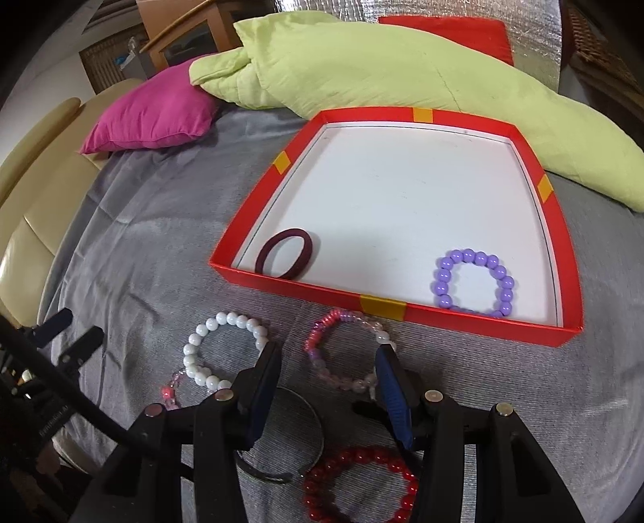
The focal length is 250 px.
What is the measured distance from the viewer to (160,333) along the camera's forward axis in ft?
0.58

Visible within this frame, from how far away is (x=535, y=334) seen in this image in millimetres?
103

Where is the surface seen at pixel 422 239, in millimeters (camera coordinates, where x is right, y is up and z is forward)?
(70, 32, 169)

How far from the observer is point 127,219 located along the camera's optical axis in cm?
33.0

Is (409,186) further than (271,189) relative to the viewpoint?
No

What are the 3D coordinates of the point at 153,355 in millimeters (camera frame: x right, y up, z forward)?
(-147, -61, 167)

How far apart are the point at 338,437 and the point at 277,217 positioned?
0.610ft

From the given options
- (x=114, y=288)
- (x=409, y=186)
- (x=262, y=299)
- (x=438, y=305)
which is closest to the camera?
(x=438, y=305)

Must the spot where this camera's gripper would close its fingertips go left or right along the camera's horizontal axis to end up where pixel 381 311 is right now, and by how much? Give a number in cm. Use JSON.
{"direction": "right", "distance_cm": 3.1}

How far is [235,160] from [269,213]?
0.574 feet

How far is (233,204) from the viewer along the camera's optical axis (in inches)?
9.88

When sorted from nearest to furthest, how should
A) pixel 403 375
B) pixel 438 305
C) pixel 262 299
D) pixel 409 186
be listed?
1. pixel 403 375
2. pixel 438 305
3. pixel 262 299
4. pixel 409 186

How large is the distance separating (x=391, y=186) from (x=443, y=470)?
0.21 meters

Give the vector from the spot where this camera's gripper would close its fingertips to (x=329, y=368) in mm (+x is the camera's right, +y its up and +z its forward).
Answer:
(1, -14, 11)

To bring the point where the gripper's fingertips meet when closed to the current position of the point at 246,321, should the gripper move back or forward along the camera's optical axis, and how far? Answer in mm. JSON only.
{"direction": "forward", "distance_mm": 35}

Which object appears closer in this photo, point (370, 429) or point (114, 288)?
point (370, 429)

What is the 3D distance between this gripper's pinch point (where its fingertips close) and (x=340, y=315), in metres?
0.03

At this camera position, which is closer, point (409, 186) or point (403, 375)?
point (403, 375)

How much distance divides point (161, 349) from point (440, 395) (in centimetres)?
20.2

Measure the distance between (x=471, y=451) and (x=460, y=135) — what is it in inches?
12.54

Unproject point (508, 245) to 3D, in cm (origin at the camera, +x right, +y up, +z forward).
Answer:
(13.7, 2.9, 14.8)

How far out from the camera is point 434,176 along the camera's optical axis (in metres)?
0.20

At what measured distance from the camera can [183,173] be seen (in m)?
0.36

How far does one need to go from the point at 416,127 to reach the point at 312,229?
209 millimetres

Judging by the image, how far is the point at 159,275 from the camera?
21.8 cm

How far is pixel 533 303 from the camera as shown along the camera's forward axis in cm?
12.3

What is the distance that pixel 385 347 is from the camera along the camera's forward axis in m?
0.11
